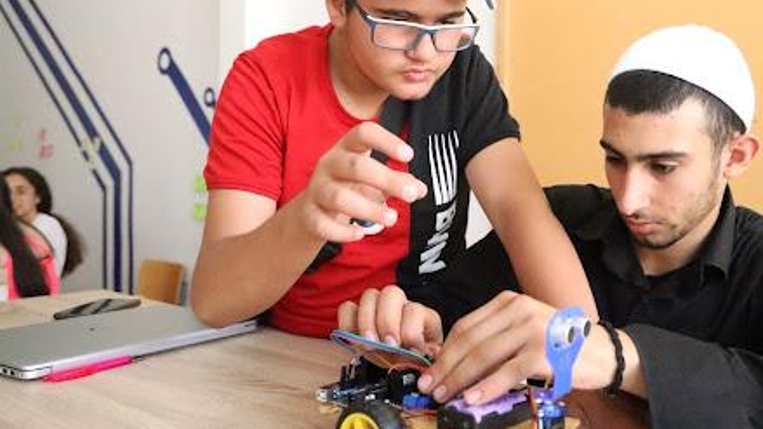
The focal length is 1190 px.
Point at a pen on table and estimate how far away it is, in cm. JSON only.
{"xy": [87, 369], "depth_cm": 132.4}
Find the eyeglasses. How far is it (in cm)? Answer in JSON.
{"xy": [417, 32], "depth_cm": 131.1}
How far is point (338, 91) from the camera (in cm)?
149.2
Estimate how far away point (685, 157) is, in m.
1.377
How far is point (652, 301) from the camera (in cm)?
141.6
